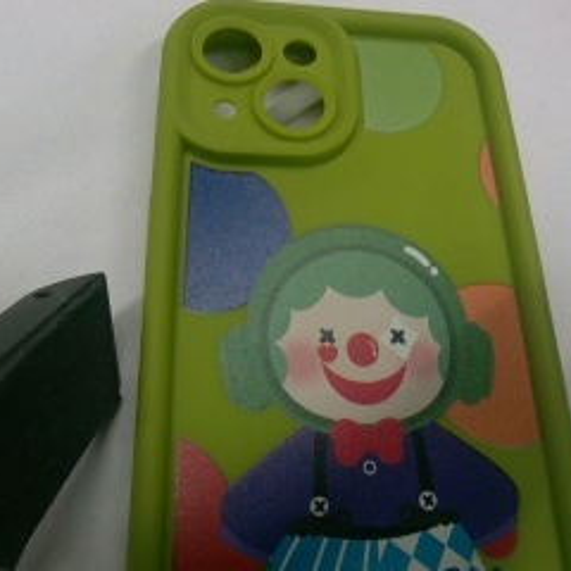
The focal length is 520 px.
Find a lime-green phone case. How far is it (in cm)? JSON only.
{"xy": [353, 431], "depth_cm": 8.7}
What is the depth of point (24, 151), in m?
0.11
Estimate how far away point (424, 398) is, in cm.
9.0
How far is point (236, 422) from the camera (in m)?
0.09
